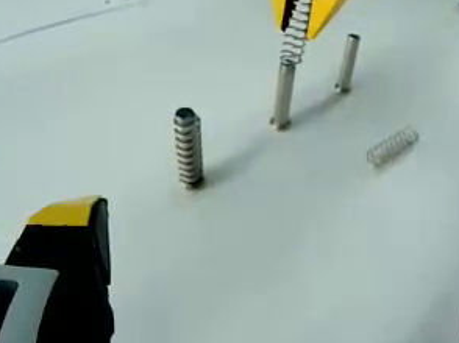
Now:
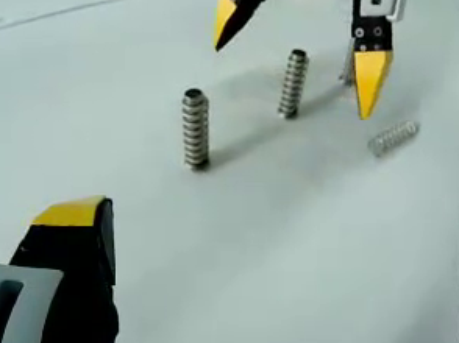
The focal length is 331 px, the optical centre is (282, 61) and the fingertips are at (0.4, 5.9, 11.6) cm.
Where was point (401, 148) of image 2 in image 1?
[400, 157]
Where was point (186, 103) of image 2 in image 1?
[177, 123]
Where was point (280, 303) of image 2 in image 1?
[279, 320]
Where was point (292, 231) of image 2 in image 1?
[290, 248]
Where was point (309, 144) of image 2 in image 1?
[305, 156]
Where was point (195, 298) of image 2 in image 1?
[193, 317]
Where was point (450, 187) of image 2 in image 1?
[451, 195]
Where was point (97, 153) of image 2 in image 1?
[92, 172]
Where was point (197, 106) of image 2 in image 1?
[188, 126]
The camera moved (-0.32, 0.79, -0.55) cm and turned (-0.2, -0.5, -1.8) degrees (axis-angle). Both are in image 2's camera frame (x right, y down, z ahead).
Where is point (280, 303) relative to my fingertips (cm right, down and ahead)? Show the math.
In image 1: (279, 320)
Lens distortion: too large to triangulate
Depth by eye ~ 13.4 cm
Right of the camera ~ -0.1 cm
Down from the camera ~ 12.2 cm
From the fingertips = (right, down, depth) - fingertips = (-0.1, 12.2, 13.4) - (0.4, 5.9, 11.6) = (-0.5, 6.3, 1.8) cm
If I closed now, would that point be between the fingertips? no
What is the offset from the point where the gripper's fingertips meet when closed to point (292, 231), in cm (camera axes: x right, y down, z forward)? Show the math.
In image 1: (290, 248)
Lens distortion: too large to triangulate
Depth by eye ~ 17.5 cm
Right of the camera ~ 0.6 cm
Down from the camera ~ 9.9 cm
From the fingertips = (right, down, depth) - fingertips = (0.6, 9.9, 17.5) - (0.4, 5.9, 11.6) = (0.2, 4.0, 5.9) cm
If I closed now, would that point be between the fingertips? no
